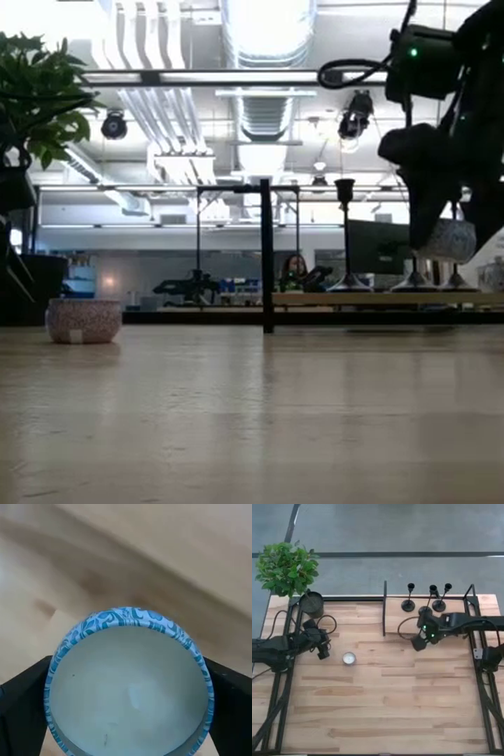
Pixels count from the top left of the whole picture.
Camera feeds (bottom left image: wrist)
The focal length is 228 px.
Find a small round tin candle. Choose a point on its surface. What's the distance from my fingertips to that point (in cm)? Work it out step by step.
Where the fingertips would meet: at (128, 666), depth ~ 10.9 cm
Small round tin candle: at (129, 682), depth ~ 8.2 cm
Forward = object depth - fingertip depth = 8.2 - 10.9 = -2.7 cm
Right of the fingertips ~ -0.2 cm
Down from the fingertips ~ 0.1 cm
Straight-line distance = sqrt(forward**2 + right**2 + down**2) = sqrt((-2.7)**2 + (-0.2)**2 + 0.1**2) = 2.7 cm
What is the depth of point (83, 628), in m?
0.076
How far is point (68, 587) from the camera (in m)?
0.194
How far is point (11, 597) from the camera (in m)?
0.207
